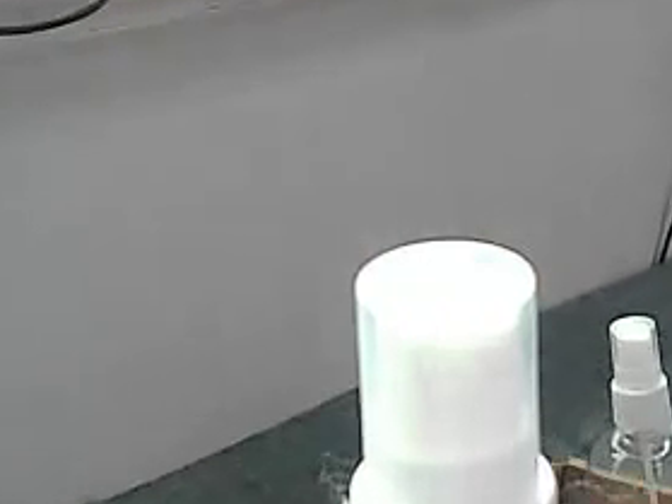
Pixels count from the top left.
Query: Say how far the surface at <466, 235> is from the surface at <114, 150>. (in centimetres) Leave out the unit.
Result: 22.7
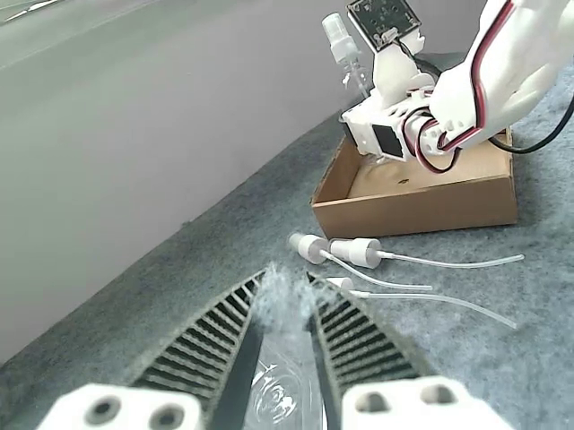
Query: Say how far the surface at <540, 322> is from the surface at <503, 371>. (in centimetres) Leave out the unit.
Result: 3.8
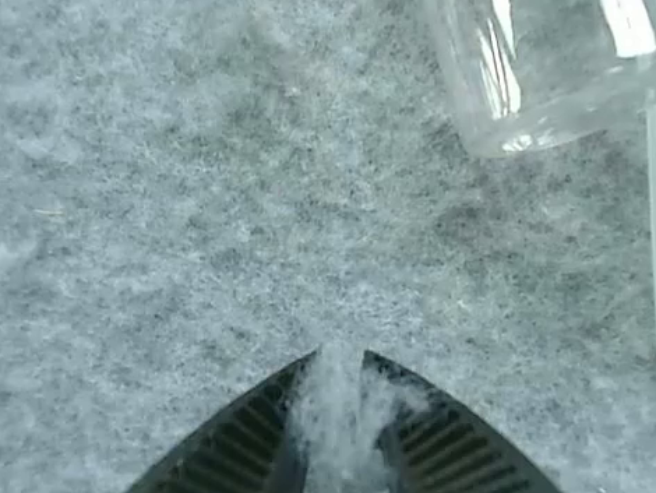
Query: Say how far the surface at <504, 66> is from the surface at <454, 435>. (in centimetres) Leave out the unit.
Result: 8.1
